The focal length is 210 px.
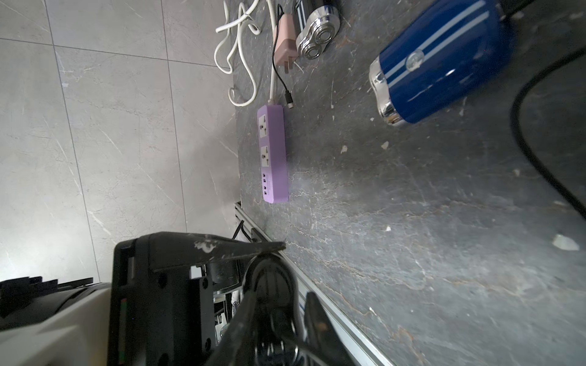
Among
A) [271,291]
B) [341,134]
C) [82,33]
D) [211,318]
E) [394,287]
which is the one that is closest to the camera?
[271,291]

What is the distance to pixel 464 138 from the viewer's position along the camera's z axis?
0.136 m

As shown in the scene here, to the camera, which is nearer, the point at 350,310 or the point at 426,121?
the point at 426,121

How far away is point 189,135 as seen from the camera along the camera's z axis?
26.61 inches

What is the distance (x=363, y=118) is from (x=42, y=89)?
2.532ft

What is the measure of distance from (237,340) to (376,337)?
211mm

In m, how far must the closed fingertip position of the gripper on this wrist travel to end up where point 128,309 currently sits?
0.085

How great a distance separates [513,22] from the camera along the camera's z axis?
4.40 inches

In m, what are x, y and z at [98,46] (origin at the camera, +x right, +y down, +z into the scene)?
(-0.494, -0.345, 0.552)

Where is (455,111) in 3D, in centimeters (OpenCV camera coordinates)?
(11.7, -4.6, 13.9)

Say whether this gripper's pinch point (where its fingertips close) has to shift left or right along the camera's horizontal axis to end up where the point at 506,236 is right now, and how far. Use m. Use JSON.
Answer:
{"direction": "right", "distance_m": 0.133}

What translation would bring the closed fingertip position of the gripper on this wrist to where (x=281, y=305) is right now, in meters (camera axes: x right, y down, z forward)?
(-0.001, 0.013, 0.019)

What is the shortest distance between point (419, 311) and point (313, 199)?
166mm

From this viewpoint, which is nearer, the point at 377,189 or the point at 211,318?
the point at 211,318

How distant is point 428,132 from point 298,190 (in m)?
0.209

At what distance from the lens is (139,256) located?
11.2cm

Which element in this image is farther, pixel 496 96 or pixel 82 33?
pixel 82 33

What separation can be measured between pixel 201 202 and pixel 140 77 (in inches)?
15.62

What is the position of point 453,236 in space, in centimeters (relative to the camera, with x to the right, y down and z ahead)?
(12.3, 3.6, 14.7)

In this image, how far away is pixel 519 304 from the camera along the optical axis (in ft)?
0.396

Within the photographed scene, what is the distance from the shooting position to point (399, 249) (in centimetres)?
18.5

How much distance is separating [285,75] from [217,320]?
358mm

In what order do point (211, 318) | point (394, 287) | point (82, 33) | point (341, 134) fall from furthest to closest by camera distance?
point (82, 33)
point (341, 134)
point (394, 287)
point (211, 318)

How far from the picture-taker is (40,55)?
20.01 inches

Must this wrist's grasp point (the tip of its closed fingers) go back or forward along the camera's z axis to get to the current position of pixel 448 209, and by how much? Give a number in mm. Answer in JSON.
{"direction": "forward", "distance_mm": 53}

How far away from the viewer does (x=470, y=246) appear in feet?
0.455

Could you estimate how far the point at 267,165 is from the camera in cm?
36.7
